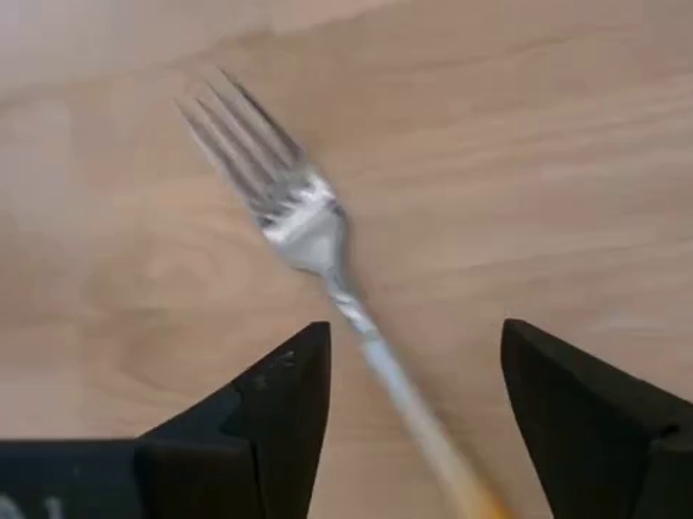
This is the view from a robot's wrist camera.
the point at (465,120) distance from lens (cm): 15
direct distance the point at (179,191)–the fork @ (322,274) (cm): 7
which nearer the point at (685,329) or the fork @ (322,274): point at (685,329)
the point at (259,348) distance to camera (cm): 16
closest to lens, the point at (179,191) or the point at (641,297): point at (641,297)
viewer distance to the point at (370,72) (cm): 16
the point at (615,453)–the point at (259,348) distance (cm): 12
